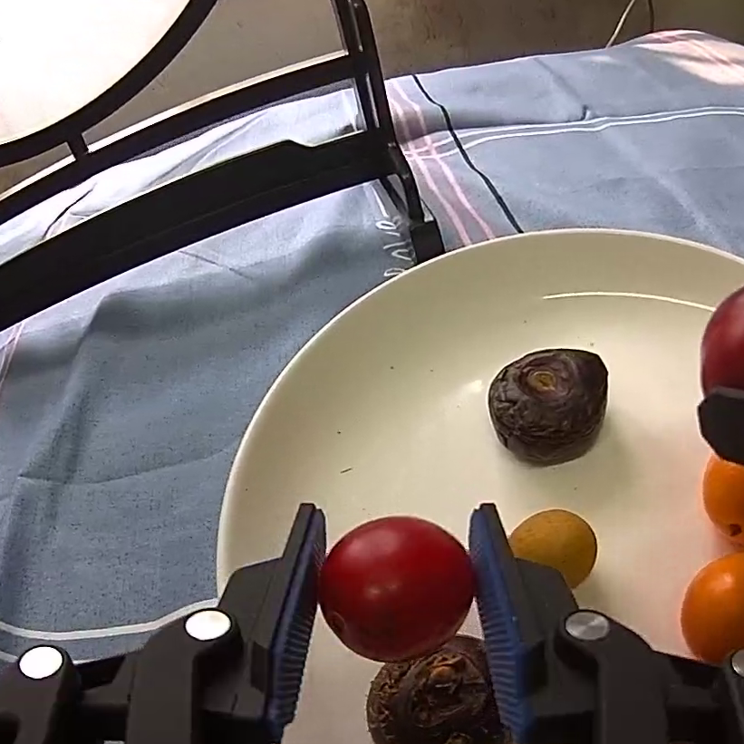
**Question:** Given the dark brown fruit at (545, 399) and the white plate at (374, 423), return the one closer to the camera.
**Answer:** dark brown fruit

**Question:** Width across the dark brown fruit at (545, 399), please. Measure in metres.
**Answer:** 0.042

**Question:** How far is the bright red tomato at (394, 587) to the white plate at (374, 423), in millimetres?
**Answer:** 123

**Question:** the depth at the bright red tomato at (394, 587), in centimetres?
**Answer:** 9.6

